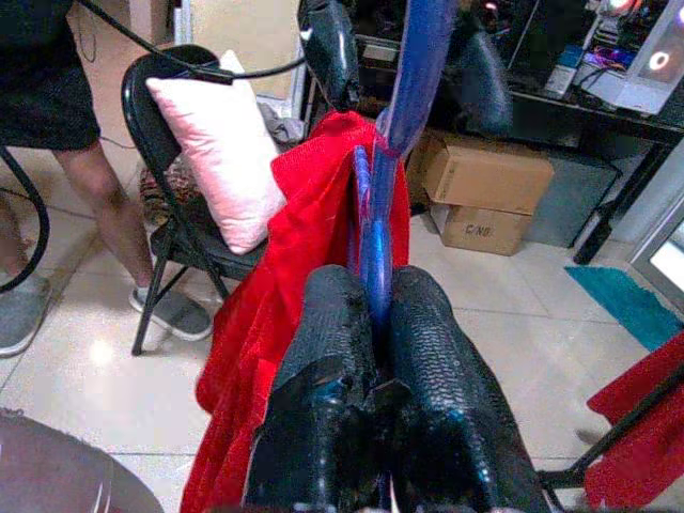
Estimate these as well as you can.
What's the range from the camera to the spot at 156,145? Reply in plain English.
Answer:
The distance between the lens and the spot at 156,145 is 810 millimeters.
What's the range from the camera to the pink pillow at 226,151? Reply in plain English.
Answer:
The distance between the lens and the pink pillow at 226,151 is 852 millimeters.
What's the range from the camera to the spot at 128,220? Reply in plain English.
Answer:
The distance between the lens and the spot at 128,220 is 1021 millimeters.
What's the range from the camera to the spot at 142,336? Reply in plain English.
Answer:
The distance between the lens and the spot at 142,336 is 1065 millimeters.
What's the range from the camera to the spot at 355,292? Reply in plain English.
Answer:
The distance between the lens and the spot at 355,292 is 81 millimeters.
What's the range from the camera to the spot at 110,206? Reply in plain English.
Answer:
The distance between the lens and the spot at 110,206 is 981 millimeters.
